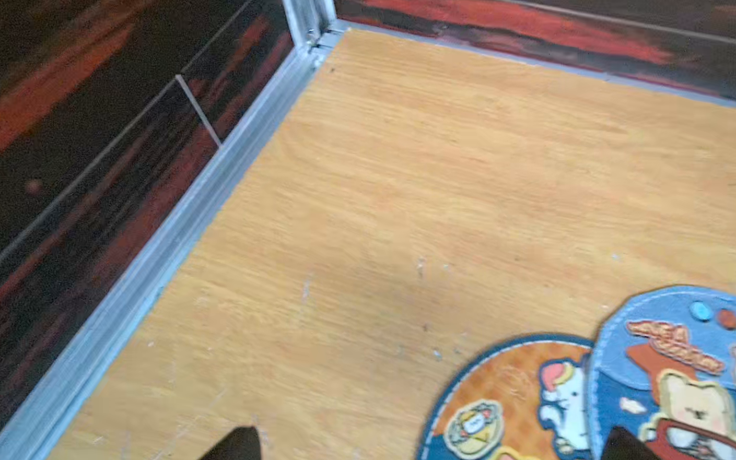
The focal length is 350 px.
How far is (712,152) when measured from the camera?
0.286 metres

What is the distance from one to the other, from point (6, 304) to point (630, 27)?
556 mm

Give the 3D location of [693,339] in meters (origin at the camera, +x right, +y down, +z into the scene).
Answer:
(0.219, 0.069, 0.205)

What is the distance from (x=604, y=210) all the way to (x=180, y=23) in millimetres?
393

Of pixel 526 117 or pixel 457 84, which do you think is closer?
pixel 526 117

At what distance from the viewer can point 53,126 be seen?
0.272 m

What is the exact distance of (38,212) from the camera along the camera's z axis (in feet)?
0.906

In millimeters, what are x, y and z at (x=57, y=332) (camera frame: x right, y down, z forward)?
(-231, 74, 297)

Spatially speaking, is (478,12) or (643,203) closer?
(643,203)

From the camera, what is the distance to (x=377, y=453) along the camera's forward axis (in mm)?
204

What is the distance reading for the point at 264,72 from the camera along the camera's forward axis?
0.430 m

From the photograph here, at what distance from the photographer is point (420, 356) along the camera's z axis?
22.9 cm

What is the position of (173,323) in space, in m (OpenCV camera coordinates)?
(-0.135, 0.063, 0.267)

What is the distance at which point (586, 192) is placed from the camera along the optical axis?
0.910 ft

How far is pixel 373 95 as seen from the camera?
0.373 m

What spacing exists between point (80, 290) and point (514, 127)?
0.392m

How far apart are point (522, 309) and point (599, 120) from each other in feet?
0.700

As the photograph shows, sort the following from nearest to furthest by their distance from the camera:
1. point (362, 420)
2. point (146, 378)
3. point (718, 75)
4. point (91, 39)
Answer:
point (362, 420), point (146, 378), point (91, 39), point (718, 75)

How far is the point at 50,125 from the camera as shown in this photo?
0.892 ft

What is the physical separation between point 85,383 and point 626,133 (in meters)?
0.479

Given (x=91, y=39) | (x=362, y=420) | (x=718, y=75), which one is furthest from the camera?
(x=718, y=75)

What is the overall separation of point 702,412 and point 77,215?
45.0cm

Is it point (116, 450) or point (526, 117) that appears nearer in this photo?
point (116, 450)
